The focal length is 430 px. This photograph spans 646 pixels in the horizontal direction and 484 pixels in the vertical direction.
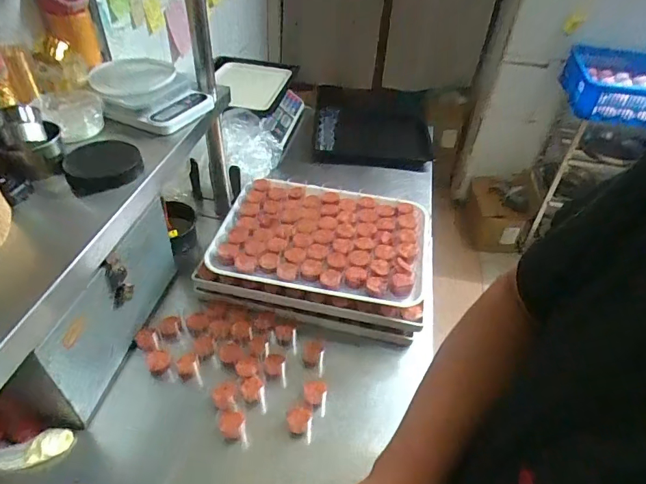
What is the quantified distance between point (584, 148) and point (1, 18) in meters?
1.973

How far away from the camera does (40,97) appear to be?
0.720 m

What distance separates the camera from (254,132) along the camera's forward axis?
3.785 ft

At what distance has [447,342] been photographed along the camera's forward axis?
1.510ft

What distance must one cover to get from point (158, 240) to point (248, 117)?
1.611ft

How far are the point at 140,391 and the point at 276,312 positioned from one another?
28.8cm

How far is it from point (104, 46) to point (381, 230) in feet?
2.201

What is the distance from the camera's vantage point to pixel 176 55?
1.217 metres

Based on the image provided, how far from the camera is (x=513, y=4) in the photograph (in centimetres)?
179.7

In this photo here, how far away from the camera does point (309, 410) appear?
706mm

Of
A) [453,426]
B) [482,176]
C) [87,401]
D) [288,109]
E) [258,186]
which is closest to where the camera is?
[453,426]

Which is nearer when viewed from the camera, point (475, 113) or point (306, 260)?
point (306, 260)

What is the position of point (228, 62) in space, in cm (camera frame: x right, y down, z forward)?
(-32.5, -61.7, 148.7)

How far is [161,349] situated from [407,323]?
0.449 metres

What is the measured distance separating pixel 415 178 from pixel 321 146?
0.997 ft

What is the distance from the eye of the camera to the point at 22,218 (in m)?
0.627

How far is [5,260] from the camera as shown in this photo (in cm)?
63.3

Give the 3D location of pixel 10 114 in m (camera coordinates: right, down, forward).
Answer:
(-0.442, -0.181, 0.613)

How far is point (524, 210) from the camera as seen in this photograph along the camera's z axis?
1957 millimetres

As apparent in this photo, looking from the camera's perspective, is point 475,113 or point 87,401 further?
point 475,113

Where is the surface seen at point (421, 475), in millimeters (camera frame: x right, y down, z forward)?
(84, 198, 367)

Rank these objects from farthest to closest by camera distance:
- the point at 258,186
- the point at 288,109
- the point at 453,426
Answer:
the point at 288,109
the point at 258,186
the point at 453,426

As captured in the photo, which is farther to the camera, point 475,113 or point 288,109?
point 475,113
